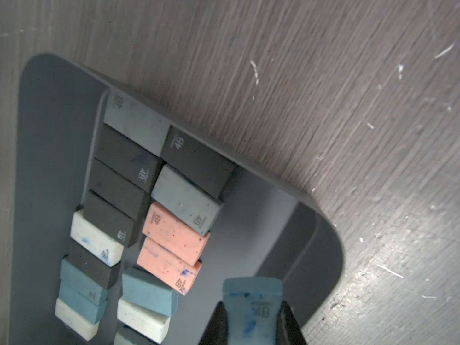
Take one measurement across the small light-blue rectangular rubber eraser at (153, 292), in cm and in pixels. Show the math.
Real size ≈ 4.9 cm
Edges: (122, 280), (177, 302)
Size in pixels = sqrt((177 - 122)^2 + (302 - 280)^2) = 59 px
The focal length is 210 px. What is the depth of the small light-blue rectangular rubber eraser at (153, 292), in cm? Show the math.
Depth = focal length * real size / size in pixels = 210 * 4.9 / 59 = 17.4 cm
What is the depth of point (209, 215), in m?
0.139
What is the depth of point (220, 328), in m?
0.078
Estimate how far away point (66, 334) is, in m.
0.214
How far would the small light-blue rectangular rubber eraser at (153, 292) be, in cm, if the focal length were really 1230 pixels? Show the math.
Depth = focal length * real size / size in pixels = 1230 * 4.9 / 59 = 102.2 cm
